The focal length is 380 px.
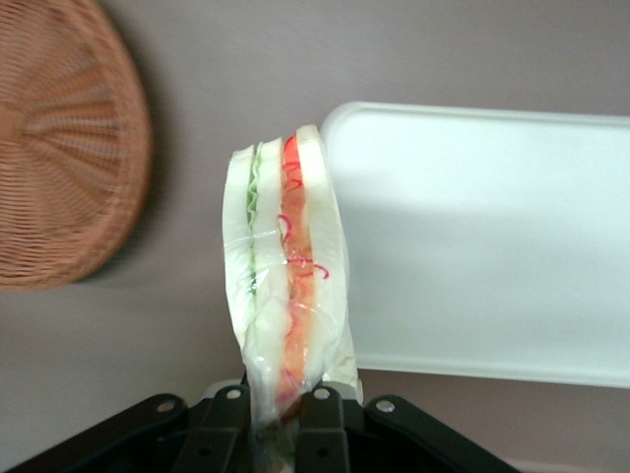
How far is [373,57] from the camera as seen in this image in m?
0.330

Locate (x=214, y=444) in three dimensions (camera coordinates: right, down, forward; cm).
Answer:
(-2.4, 4.7, 8.8)

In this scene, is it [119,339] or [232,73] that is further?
[119,339]

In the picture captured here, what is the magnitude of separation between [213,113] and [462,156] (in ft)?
0.760

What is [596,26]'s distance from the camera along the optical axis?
315mm

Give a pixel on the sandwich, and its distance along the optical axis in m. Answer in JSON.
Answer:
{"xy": [287, 266], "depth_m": 0.141}

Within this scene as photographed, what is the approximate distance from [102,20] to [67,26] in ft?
0.216

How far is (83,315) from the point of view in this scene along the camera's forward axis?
0.417 metres

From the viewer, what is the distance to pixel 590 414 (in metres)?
0.421

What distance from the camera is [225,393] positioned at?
0.117 m

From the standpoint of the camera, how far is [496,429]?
43.3 cm

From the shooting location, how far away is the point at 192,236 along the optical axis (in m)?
0.384

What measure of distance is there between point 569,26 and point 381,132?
174mm

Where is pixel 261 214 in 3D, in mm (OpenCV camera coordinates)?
(-23, -11, 155)

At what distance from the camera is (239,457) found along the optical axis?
0.095 metres

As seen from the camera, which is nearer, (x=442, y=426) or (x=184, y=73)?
(x=442, y=426)

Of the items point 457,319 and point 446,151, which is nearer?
point 446,151

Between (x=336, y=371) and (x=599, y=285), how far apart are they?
1.211 ft
